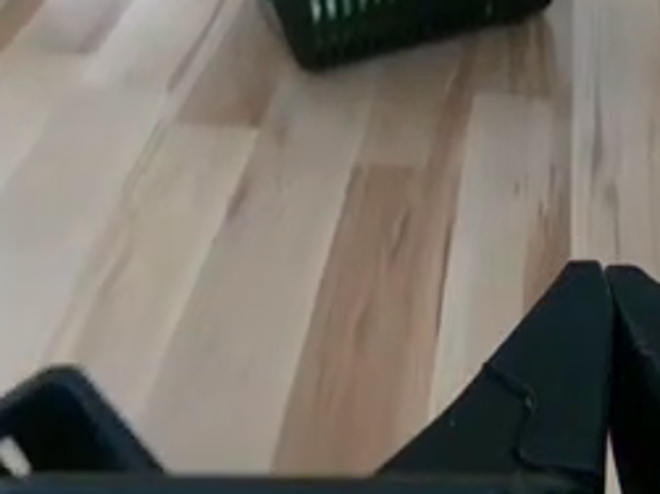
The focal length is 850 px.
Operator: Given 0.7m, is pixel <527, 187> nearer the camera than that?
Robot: Yes.
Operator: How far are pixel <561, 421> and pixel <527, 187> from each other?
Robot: About 0.273m.
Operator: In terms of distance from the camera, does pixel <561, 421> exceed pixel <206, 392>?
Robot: No.
